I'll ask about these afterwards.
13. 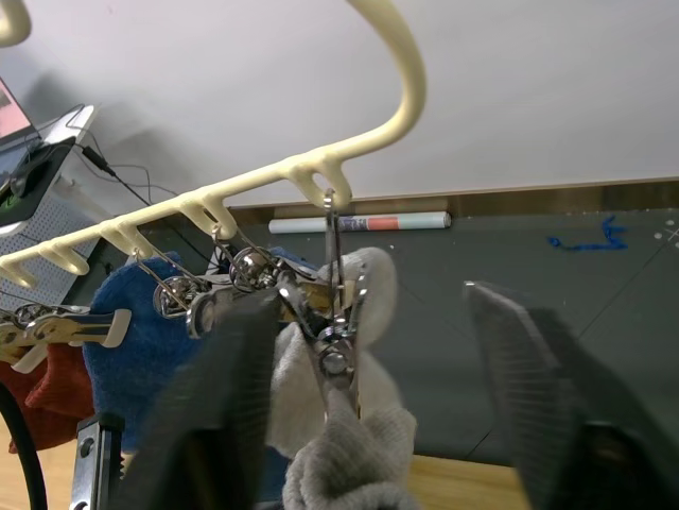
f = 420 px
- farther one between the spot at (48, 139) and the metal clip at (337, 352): the spot at (48, 139)
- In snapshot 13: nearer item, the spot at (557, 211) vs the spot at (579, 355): the spot at (579, 355)
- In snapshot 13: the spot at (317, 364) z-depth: 109 mm
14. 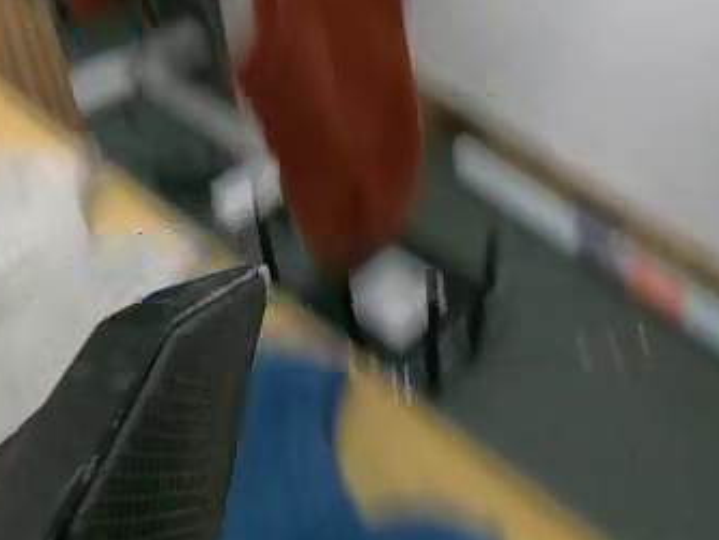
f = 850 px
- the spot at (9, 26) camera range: 512 mm
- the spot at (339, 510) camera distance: 310 mm
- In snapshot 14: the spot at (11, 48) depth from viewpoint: 522 mm
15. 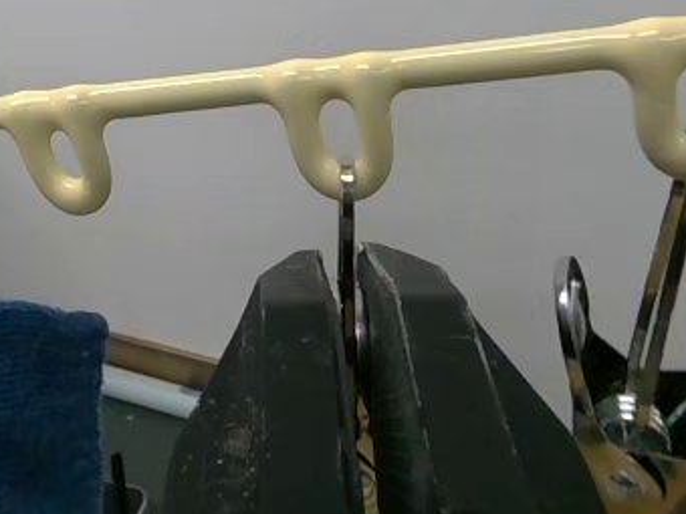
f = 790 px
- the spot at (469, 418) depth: 70 mm
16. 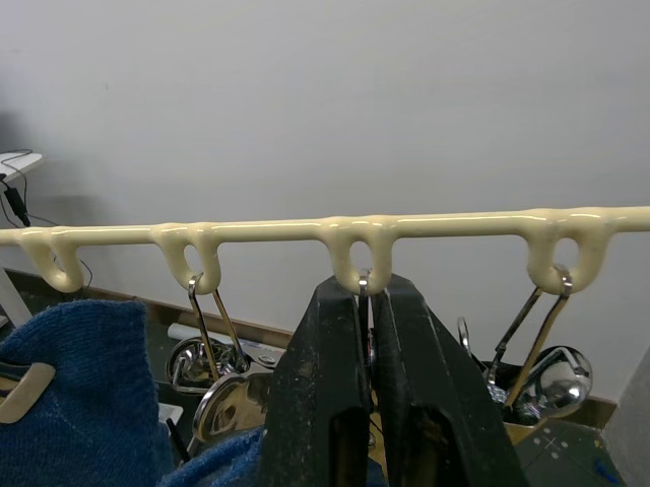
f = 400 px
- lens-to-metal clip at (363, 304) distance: 88 mm
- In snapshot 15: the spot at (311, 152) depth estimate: 105 mm
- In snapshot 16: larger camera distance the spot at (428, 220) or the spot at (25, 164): the spot at (25, 164)
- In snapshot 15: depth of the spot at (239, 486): 64 mm
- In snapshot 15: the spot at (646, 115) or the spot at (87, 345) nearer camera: the spot at (646, 115)
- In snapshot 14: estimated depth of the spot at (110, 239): 413 mm
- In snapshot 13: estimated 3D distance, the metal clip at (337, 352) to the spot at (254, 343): 35 mm
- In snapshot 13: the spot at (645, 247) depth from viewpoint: 968 mm
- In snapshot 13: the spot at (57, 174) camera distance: 923 mm
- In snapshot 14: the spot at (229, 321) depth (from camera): 97 mm
